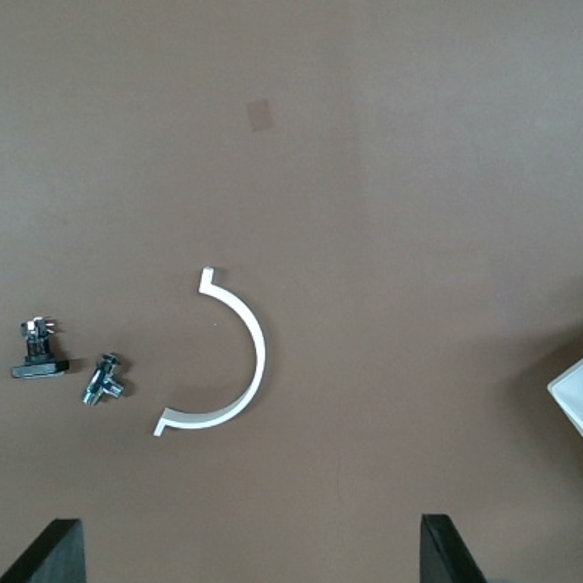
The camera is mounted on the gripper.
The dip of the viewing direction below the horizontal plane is 81 deg.
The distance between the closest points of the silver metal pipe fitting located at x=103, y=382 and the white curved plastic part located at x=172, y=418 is 2 inches.
